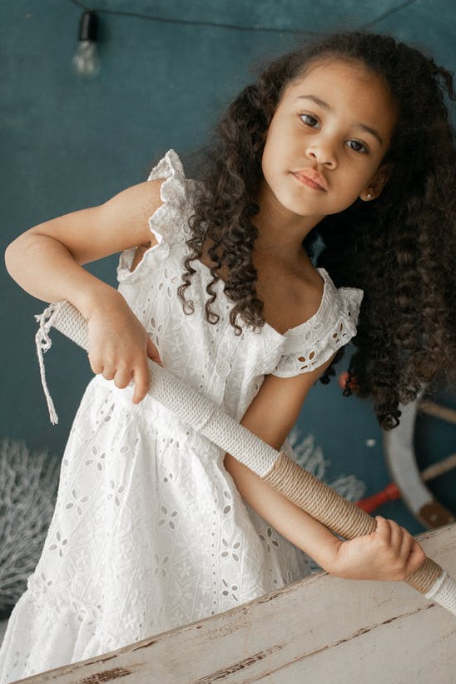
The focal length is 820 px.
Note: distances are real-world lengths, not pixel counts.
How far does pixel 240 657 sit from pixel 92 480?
32 centimetres

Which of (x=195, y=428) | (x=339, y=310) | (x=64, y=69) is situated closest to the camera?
(x=195, y=428)

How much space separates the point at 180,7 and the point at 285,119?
101cm

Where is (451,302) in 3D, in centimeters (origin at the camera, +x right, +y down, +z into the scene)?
(33, -6, 119)

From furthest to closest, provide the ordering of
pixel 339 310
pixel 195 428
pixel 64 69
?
pixel 64 69
pixel 339 310
pixel 195 428

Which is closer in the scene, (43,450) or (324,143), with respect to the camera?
(324,143)

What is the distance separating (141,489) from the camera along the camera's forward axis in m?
1.04

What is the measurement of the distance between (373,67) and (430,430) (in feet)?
4.47

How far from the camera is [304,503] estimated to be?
3.27 feet

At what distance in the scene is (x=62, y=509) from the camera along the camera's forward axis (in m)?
1.10

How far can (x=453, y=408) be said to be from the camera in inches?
85.5

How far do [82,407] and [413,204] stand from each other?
0.55 m

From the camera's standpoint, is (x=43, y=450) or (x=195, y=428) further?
(x=43, y=450)

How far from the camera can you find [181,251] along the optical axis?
3.45 feet

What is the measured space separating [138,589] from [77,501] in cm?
15

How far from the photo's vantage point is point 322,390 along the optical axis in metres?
2.12

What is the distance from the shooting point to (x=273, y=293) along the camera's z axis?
1109 mm

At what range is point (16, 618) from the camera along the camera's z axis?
112 centimetres

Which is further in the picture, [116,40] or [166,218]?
[116,40]

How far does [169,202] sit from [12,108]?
3.22 feet

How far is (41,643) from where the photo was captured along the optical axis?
1.09 m

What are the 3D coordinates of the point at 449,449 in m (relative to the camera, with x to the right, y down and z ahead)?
(0.60, 0.29, 2.21)

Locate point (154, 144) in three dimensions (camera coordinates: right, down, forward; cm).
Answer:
(-17, -46, 193)
